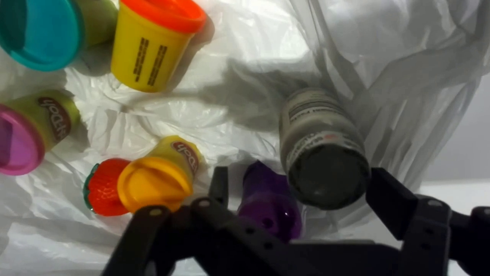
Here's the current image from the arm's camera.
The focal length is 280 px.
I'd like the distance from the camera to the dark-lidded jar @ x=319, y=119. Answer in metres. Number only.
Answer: 0.150
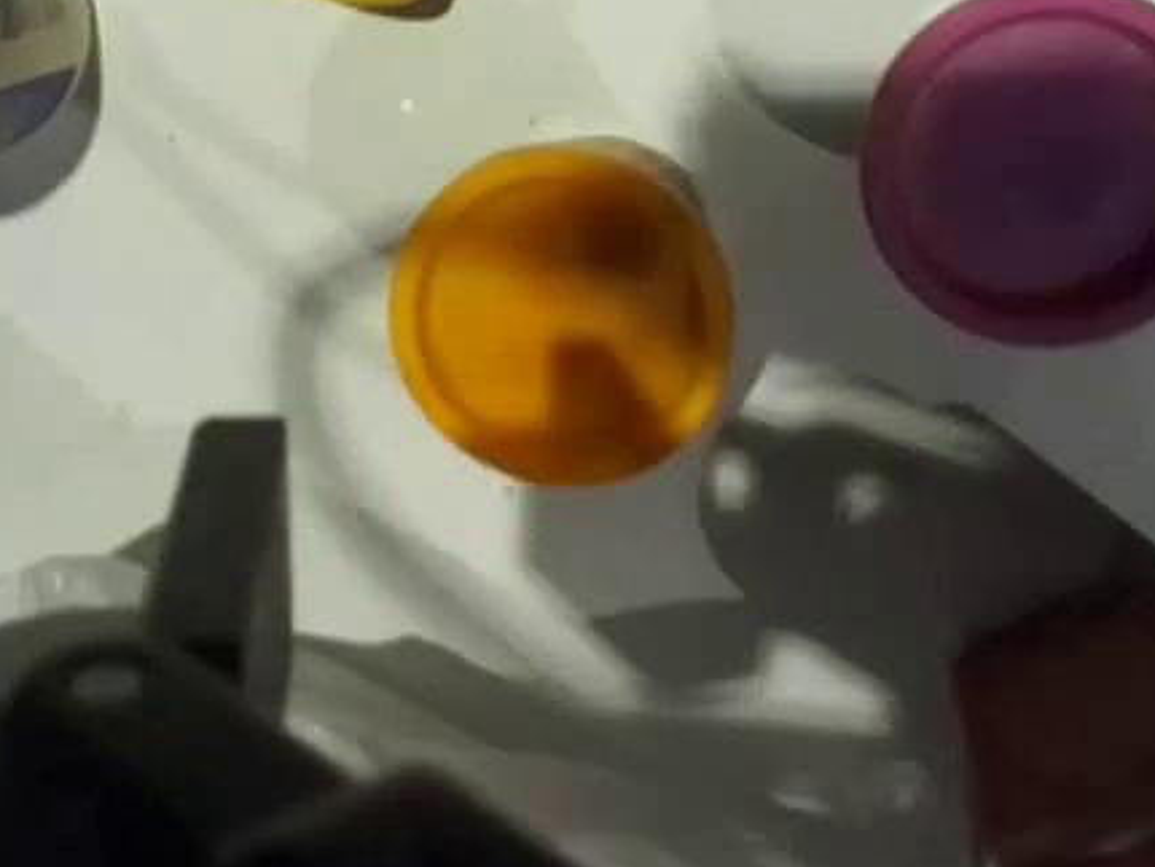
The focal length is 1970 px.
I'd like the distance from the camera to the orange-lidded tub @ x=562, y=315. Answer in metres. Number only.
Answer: 0.289
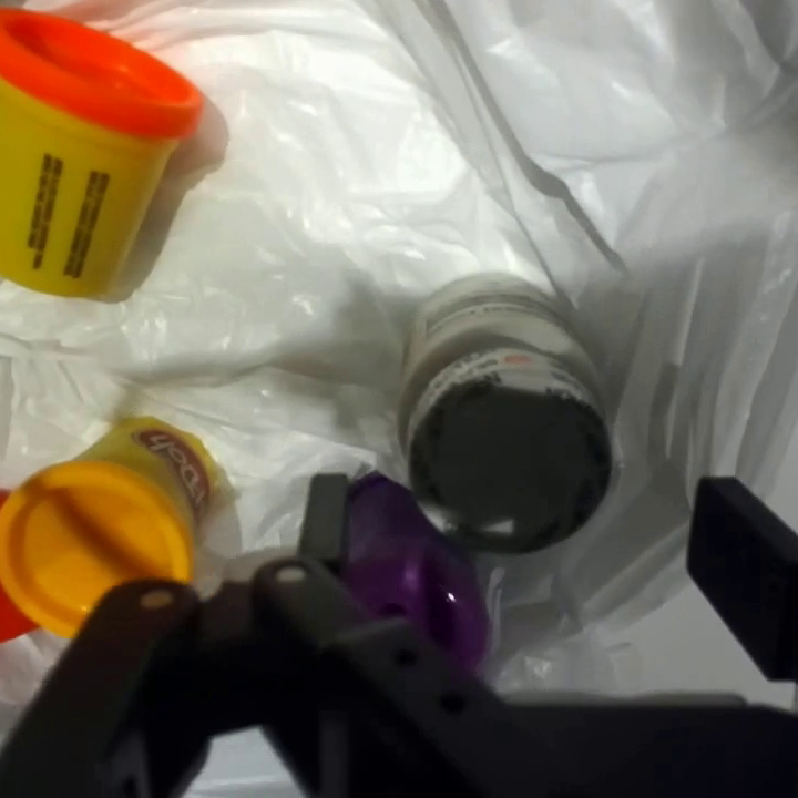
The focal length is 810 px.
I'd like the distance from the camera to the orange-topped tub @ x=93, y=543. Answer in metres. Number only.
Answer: 0.206
